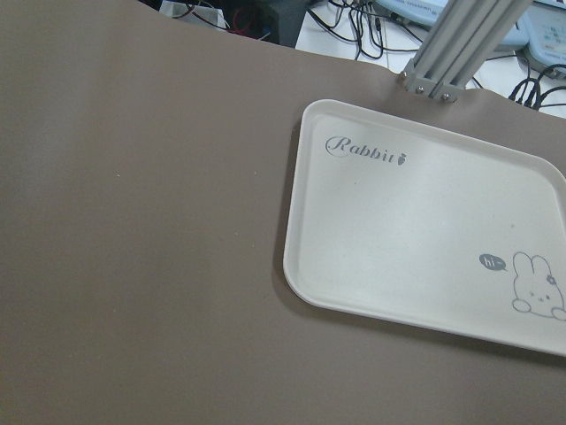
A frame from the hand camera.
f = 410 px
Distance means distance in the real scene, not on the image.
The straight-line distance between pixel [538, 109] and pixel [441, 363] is 452 mm.
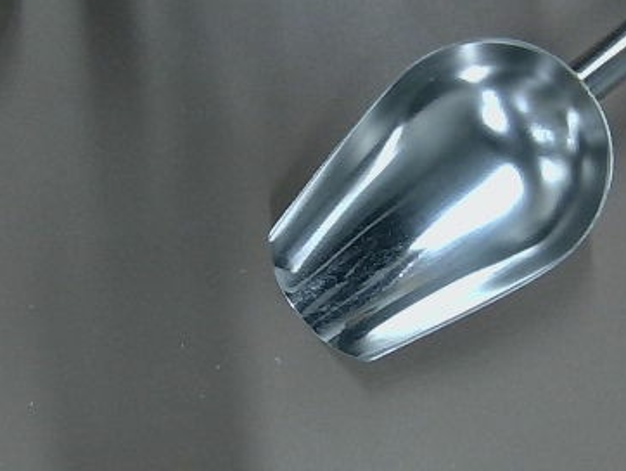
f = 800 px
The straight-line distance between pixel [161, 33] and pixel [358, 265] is 139 mm.
